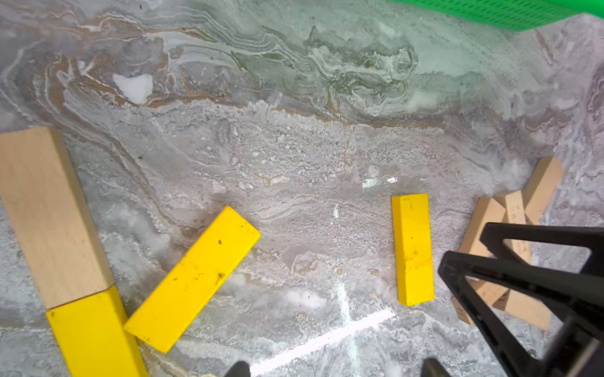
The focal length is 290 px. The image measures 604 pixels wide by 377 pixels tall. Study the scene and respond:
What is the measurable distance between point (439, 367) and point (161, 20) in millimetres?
237

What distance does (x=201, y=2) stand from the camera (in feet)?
0.697

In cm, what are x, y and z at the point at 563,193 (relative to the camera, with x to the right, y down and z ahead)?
(31.8, 0.5, 31.0)

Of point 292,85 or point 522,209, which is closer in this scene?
point 292,85

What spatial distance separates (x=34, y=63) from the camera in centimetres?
18.8

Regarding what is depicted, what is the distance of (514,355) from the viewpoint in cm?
12.0

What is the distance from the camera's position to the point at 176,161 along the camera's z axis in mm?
204

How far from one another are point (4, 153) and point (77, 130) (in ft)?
0.109

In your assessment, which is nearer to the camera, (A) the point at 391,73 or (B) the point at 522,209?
(A) the point at 391,73

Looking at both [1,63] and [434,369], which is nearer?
[434,369]

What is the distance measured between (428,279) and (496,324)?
0.109 meters

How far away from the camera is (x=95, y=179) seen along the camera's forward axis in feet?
0.630

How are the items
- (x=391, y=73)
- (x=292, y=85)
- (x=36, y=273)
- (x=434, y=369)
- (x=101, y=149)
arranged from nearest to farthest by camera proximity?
(x=434, y=369) < (x=36, y=273) < (x=101, y=149) < (x=292, y=85) < (x=391, y=73)

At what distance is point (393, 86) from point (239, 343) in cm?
23.1

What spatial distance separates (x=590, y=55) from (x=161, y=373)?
0.548m

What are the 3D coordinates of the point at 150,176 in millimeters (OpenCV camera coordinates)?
(-96, -6, 200)

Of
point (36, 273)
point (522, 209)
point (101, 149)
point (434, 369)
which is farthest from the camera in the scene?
point (522, 209)

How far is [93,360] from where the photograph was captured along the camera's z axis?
0.568ft

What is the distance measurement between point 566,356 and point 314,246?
160 millimetres

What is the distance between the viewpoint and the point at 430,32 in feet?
0.866

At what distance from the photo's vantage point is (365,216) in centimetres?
23.9

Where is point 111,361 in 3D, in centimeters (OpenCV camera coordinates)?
(-10.9, 9.6, 17.5)

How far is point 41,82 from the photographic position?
0.617ft
